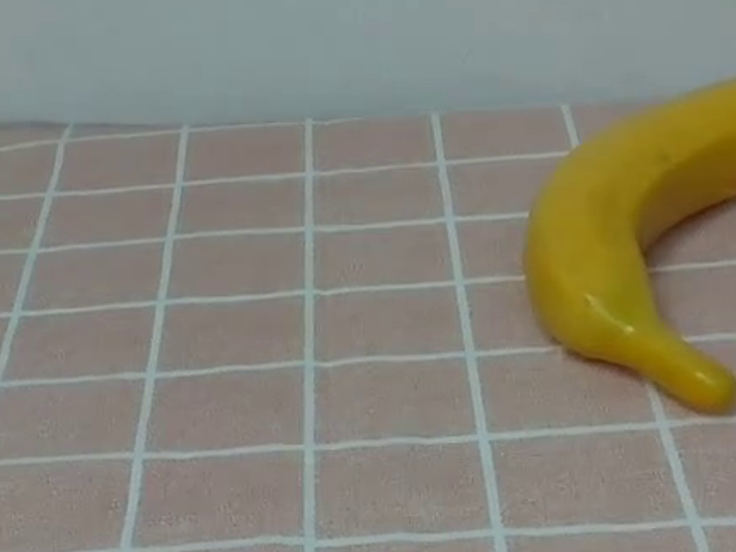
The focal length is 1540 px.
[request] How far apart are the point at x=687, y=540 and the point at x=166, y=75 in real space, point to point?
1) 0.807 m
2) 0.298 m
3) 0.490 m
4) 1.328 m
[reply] 2
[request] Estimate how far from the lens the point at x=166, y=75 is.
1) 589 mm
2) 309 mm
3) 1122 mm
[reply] 1
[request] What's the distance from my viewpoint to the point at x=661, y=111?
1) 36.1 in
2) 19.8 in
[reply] 2
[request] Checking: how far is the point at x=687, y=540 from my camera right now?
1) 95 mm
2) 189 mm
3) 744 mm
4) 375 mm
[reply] 4
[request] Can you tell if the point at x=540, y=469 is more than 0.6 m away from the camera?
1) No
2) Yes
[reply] 1
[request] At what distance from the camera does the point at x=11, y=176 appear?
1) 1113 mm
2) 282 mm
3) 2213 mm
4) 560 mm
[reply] 4
